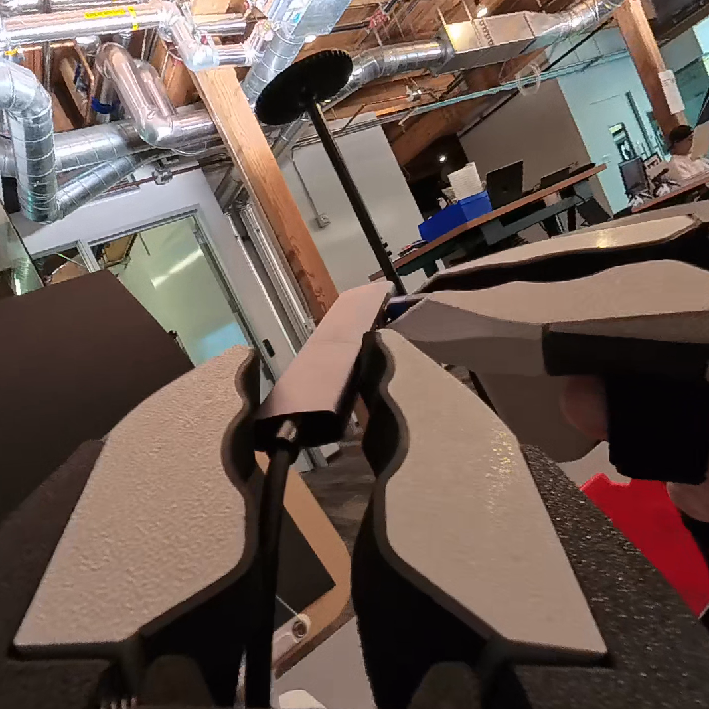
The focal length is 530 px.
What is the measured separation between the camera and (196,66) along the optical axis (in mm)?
2847

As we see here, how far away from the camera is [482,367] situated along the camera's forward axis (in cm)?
15.5

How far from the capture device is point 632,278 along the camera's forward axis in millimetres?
146

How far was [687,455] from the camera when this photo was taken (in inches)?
5.37

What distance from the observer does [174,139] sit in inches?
125.66

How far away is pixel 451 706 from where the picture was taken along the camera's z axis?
0.055 meters

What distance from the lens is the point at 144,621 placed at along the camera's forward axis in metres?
0.061
